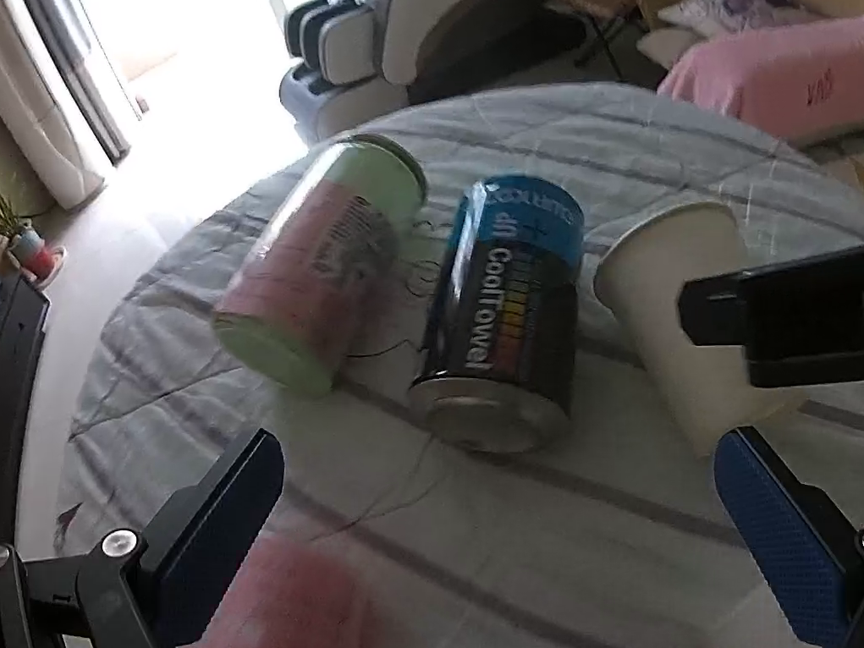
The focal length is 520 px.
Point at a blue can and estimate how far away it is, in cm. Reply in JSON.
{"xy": [495, 382], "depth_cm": 17.4}
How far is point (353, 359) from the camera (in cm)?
25.6
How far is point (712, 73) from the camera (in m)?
0.712
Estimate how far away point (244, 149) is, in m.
1.813
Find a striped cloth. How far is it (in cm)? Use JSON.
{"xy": [547, 596], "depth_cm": 17.1}
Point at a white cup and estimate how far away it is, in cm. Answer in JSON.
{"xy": [683, 245], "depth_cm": 19.3}
